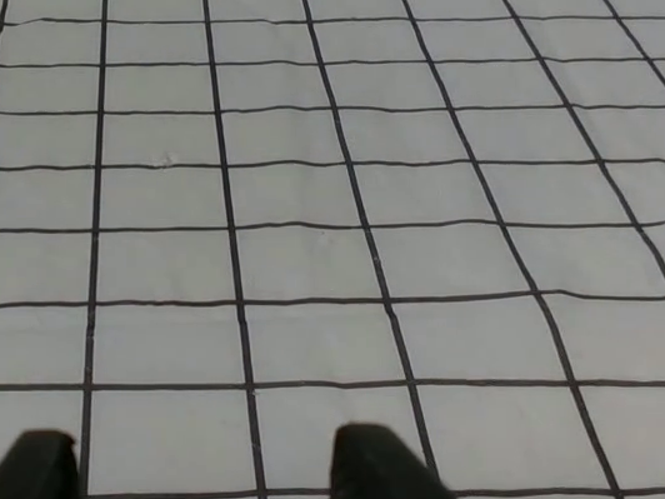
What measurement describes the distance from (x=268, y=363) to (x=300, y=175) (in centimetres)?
10.3

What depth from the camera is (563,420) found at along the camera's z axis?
34.0cm

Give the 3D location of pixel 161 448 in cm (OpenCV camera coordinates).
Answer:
(-4.7, 5.5, 31.3)

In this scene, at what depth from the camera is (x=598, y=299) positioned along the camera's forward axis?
386 millimetres

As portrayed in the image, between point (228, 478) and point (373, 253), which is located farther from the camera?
point (373, 253)

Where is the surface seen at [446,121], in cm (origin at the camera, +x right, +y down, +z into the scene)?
(4.5, -5.1, 46.6)

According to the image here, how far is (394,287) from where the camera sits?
1.246 ft

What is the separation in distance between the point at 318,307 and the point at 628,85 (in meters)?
0.208

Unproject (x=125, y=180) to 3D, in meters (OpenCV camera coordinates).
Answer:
(-0.076, -0.025, 0.413)

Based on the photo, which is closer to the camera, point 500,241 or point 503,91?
point 500,241

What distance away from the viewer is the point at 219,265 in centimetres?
37.9

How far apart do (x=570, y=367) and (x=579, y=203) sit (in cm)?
9.1

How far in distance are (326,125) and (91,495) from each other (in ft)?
0.675

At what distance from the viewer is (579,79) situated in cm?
50.5

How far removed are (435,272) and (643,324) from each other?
0.066m

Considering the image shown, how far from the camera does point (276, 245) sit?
1.282 feet

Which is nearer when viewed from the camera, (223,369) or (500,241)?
(223,369)

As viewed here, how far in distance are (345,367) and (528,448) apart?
0.056 meters

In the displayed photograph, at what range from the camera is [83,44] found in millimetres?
495

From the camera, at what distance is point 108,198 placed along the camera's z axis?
0.403 m

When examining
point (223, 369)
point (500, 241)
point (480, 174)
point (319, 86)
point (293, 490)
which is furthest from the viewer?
point (319, 86)

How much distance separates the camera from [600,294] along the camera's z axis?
388mm

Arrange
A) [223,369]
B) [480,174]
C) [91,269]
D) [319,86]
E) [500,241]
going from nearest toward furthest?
[223,369], [91,269], [500,241], [480,174], [319,86]
